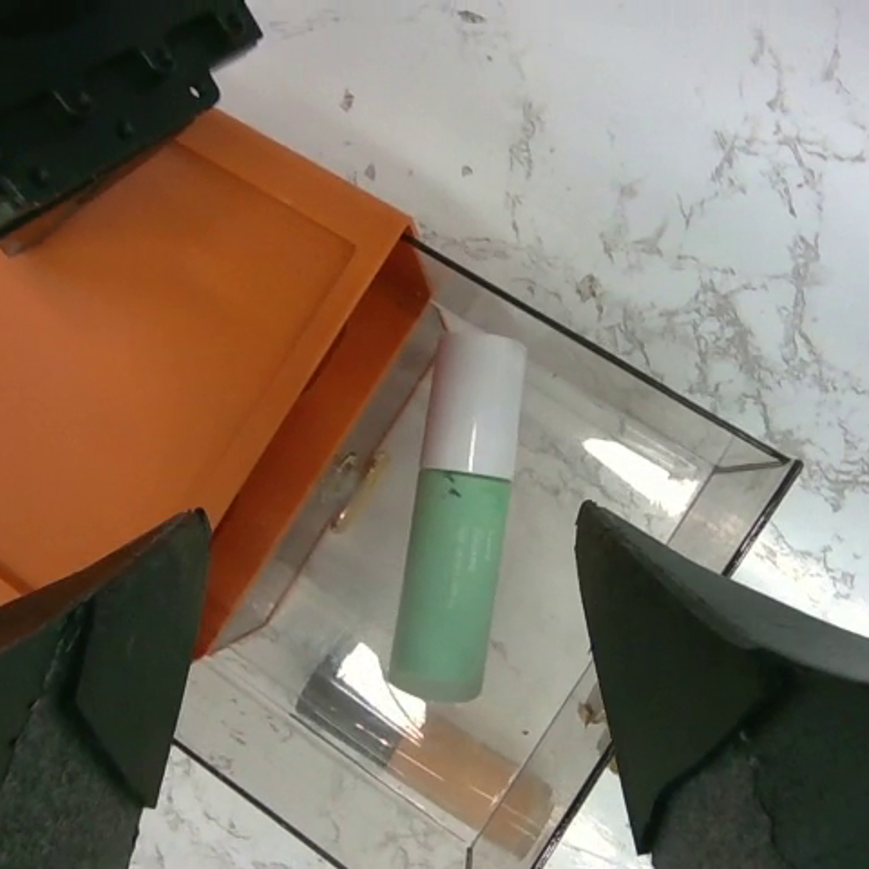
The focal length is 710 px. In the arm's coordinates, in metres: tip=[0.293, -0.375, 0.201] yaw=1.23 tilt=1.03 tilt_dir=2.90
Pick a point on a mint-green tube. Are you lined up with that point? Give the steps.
Mint-green tube: pixel (458, 507)
Where the gripper would land if lowered vertically: (434, 530)
Offset right in the image ≈ 0.008 m
Offset up in the image ≈ 0.007 m
Image right, in the arm's axes = (cos(yaw), sin(yaw)) = (cos(1.23), sin(1.23)) = (0.334, 0.942)
Image up, in the arm's axes = (-sin(yaw), cos(yaw)) = (-0.942, 0.334)
Move = offset right × image right + offset up × image up = 0.008 × (0.334, 0.942) + 0.007 × (-0.942, 0.334) = (-0.004, 0.010) m
Target = tip + move = (0.293, -0.375) + (-0.004, 0.010) = (0.289, -0.365) m
Distance to move = √((-0.004)² + 0.010²) = 0.011 m
Lined up (within 0.02 m)? 0.011 < 0.02, so yes
